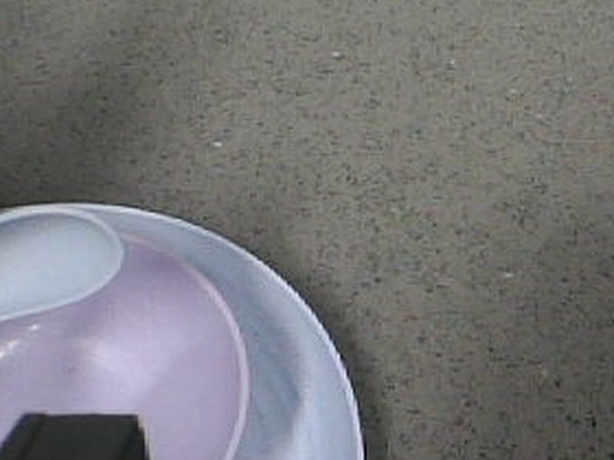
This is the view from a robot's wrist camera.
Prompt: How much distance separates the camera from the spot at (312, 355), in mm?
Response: 411 mm

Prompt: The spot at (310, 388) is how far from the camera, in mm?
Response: 406 mm

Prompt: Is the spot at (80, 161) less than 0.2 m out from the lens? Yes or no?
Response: no

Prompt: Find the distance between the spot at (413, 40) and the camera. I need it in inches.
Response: 22 in

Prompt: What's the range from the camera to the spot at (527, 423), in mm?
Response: 425 mm

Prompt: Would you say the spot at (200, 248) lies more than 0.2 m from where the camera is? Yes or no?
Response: yes

